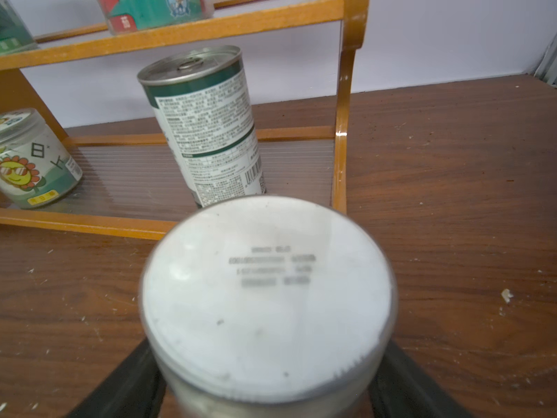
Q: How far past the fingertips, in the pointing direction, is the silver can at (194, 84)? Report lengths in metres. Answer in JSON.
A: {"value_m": 0.103}
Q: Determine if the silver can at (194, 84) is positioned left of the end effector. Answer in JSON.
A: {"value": true}
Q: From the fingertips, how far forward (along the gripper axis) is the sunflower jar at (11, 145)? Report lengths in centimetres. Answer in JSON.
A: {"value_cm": 19.4}
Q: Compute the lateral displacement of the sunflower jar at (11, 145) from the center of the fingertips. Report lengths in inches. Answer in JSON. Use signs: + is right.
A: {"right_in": -10.7}
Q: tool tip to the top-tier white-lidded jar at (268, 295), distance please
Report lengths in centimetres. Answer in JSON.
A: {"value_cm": 3.9}
